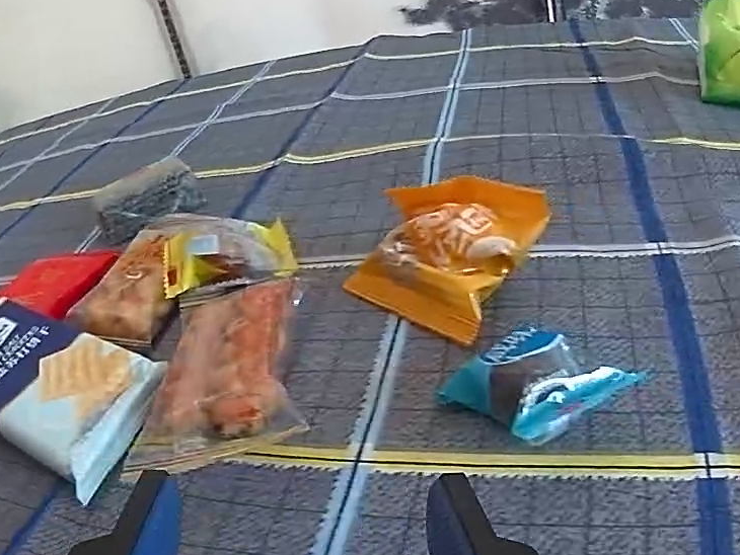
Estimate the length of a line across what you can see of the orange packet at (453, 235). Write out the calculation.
Real span ≈ 6.0 cm
Edge pixels: (414, 323), (480, 177)
Span in the image = √((480 - 414)² + (323 - 177)²) = 160 px
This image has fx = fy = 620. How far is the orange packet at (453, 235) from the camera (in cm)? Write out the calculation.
Depth = focal length × real span / span in the image = 620 × 6.0 / 160 = 23.2 cm
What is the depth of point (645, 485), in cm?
14.7
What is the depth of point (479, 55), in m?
0.474
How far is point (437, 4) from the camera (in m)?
0.663
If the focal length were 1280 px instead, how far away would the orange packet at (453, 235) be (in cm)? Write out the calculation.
Depth = focal length × real span / span in the image = 1280 × 6.0 / 160 = 48.0 cm
